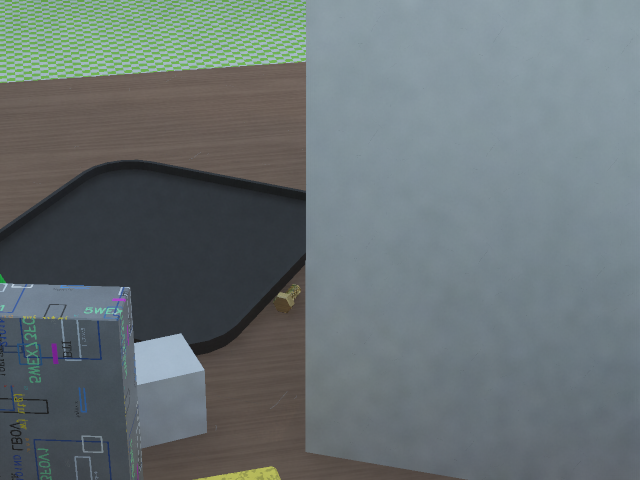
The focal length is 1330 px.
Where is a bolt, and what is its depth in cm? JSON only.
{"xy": [286, 299], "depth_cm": 111.7}
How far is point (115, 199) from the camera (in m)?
1.31
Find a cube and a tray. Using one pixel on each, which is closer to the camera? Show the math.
Cube: at (169, 390), depth ≈ 94.2 cm
Tray: at (165, 245), depth ≈ 122.6 cm
Depths: 94.2 < 122.6
Closer: cube
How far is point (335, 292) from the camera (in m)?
0.89
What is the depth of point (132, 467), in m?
0.84
